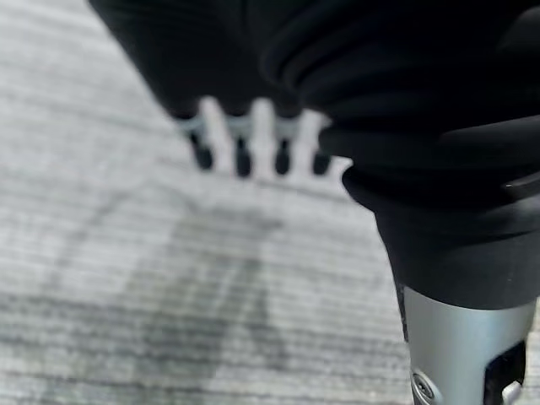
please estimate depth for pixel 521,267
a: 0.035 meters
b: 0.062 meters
b

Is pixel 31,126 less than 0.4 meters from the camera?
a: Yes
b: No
a

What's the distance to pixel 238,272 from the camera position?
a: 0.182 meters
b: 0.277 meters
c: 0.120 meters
a

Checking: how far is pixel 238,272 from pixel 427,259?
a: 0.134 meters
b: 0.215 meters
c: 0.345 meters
a

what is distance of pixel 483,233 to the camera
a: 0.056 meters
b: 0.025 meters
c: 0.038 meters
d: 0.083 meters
a

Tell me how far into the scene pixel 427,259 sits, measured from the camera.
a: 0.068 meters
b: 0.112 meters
a

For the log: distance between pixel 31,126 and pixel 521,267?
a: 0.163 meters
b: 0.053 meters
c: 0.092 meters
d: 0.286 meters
d

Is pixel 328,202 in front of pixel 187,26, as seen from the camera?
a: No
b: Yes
a

